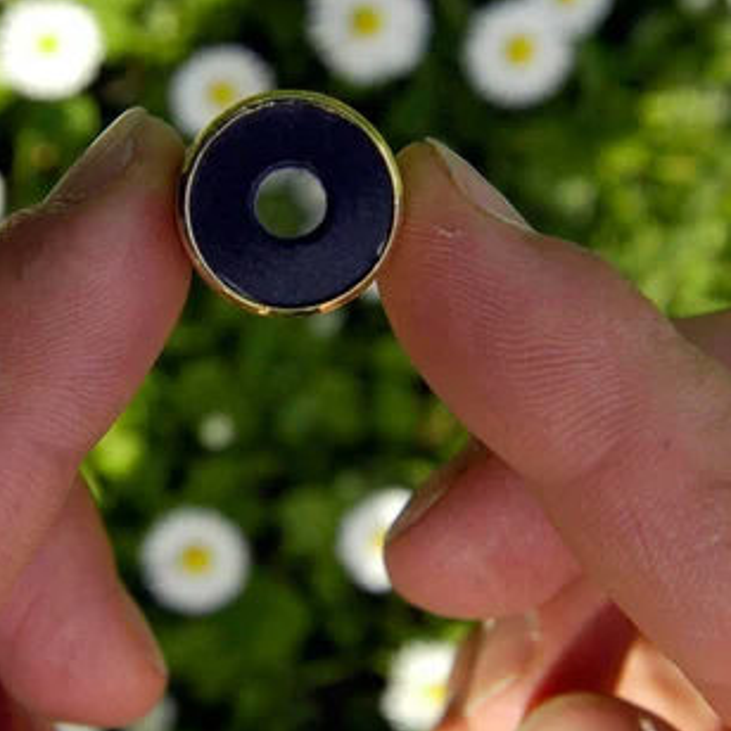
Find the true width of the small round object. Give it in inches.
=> 0.8 in
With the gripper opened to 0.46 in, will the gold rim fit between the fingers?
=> nope
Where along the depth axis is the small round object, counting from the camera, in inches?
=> 8.5 in
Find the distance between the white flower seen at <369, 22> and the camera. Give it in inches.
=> 14.0 in
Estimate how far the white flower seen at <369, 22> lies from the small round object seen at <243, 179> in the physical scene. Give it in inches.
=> 5.7 in
